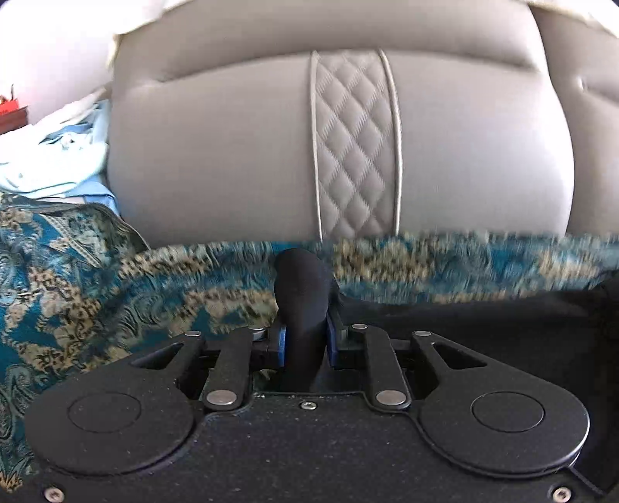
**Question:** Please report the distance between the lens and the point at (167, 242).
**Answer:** 32.7 centimeters

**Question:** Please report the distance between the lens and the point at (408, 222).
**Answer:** 28.8 centimeters

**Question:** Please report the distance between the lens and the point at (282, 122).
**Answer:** 27.6 centimeters

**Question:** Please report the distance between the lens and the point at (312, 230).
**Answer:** 30.0 centimeters

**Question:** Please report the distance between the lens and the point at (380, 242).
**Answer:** 27.6 centimeters

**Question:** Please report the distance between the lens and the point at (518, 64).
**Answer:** 26.0 centimeters

